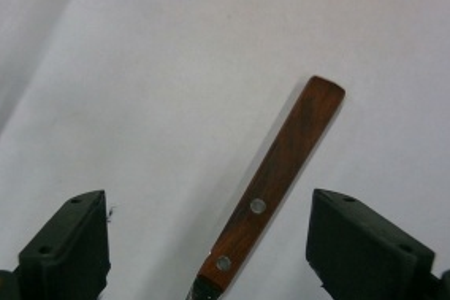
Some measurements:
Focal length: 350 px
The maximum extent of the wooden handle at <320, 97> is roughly 95 millimetres.
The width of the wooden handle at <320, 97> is 15 millimetres.
